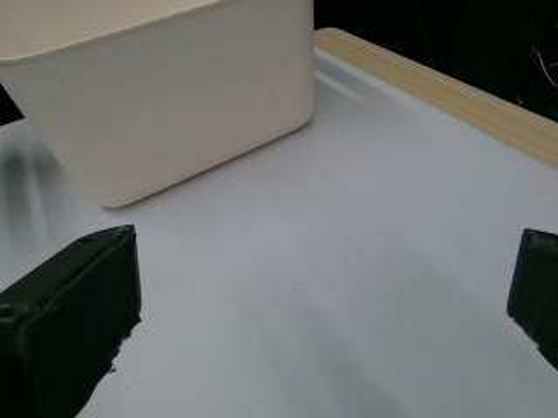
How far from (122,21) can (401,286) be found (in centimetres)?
38.5

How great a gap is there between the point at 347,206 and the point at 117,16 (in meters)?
0.31

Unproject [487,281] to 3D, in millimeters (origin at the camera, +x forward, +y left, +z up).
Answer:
(251, -140, -49)

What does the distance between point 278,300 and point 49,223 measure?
229 mm

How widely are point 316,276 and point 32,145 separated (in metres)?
0.38

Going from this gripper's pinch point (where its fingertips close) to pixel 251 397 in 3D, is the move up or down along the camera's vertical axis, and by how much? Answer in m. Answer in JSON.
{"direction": "down", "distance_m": 0.101}

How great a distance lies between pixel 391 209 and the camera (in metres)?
0.31

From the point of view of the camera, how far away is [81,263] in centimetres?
7.0

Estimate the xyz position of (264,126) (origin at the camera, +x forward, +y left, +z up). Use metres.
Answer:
(0.361, 0.014, 0.079)

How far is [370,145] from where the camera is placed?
36.7 centimetres

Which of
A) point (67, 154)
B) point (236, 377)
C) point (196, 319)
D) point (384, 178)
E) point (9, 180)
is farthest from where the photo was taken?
point (9, 180)

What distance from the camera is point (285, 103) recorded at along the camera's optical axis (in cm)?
35.8

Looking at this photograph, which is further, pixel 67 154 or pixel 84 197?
pixel 84 197

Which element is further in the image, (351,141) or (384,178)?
(351,141)

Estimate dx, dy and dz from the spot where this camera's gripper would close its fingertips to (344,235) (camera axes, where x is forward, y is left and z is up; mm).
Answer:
(181, -40, -12)

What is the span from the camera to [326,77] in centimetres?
46.6

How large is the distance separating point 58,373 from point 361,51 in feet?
1.92

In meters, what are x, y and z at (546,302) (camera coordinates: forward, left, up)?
(0.076, -0.055, -0.019)

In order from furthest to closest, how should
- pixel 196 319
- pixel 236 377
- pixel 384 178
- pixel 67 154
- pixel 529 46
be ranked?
pixel 529 46 > pixel 384 178 > pixel 67 154 > pixel 196 319 > pixel 236 377

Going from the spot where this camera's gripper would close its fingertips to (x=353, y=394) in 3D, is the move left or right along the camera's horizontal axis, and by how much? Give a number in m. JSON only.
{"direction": "right", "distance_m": 0.031}

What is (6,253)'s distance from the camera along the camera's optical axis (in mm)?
325

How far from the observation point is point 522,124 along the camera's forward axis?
0.40m

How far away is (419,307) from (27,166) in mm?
417

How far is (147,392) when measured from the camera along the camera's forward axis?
0.23 meters

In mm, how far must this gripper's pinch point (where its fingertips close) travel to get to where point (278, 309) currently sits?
156

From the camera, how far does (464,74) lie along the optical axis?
4.247 feet

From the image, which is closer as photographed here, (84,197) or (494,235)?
(494,235)
